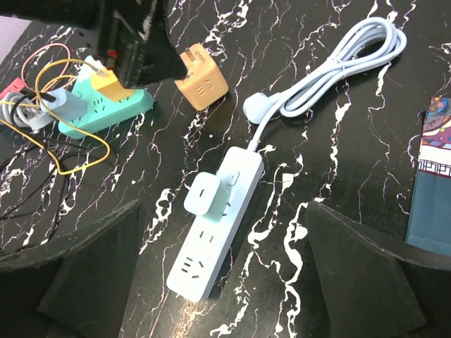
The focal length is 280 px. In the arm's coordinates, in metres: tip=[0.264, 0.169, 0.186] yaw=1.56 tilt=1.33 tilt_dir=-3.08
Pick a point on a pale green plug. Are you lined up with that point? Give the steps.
Pale green plug: at (207, 199)
Where the gripper would land, going straight down: (273, 256)
Offset right in the image: about -0.049 m
Offset up in the image: about 0.044 m
Image right, in the arm's axes = (cos(yaw), sin(yaw)) = (cos(1.56), sin(1.56)) = (0.011, 1.000)
Image up, in the arm's axes = (-sin(yaw), cos(yaw)) = (-1.000, 0.011)
Move = offset right * image right + offset up * image up = -0.049 * (0.011, 1.000) + 0.044 * (-1.000, 0.011) = (-0.045, -0.049) m
Goal = tip + move = (0.264, 0.169) + (-0.045, -0.049) = (0.219, 0.120) m
Distance to move = sqrt((-0.045)^2 + (-0.049)^2) = 0.067 m
Lined up (within 0.02 m)? 0.067 >= 0.02, so no
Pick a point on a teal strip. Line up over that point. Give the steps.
Teal strip: at (106, 112)
Where the gripper would land, going straight down: (273, 256)
Offset right in the image: about -0.226 m
Offset up in the image: about 0.212 m
Image right, in the arm's axes = (cos(yaw), sin(yaw)) = (cos(1.56), sin(1.56)) = (0.011, 1.000)
Image up, in the arm's axes = (-sin(yaw), cos(yaw)) = (-1.000, 0.011)
Move = offset right * image right + offset up * image up = -0.226 * (0.011, 1.000) + 0.212 * (-1.000, 0.011) = (-0.214, -0.224) m
Goal = tip + move = (0.264, 0.169) + (-0.214, -0.224) = (0.050, -0.055) m
Distance to move = sqrt((-0.214)^2 + (-0.224)^2) = 0.310 m
Lined up already (within 0.02 m)? 0.310 >= 0.02, so no
